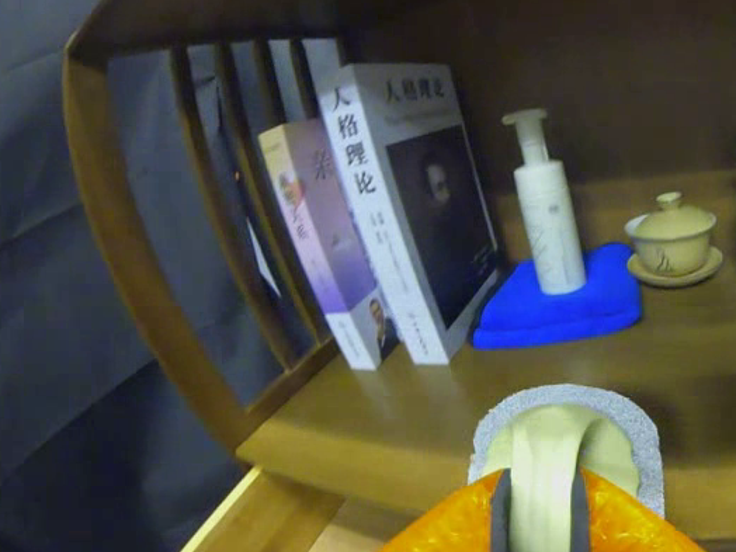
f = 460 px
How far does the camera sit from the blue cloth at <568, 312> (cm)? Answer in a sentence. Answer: The blue cloth at <568, 312> sits 32.8cm from the camera.
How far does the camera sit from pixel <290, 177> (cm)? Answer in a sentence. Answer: Pixel <290, 177> sits 35.7cm from the camera.
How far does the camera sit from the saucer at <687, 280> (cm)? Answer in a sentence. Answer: The saucer at <687, 280> sits 31.1cm from the camera.
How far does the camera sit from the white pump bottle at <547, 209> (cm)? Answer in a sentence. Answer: The white pump bottle at <547, 209> sits 35.5cm from the camera.
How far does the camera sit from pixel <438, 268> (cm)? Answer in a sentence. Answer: Pixel <438, 268> sits 37.0cm from the camera.
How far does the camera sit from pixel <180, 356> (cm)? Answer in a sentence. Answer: Pixel <180, 356> sits 33.8cm from the camera.
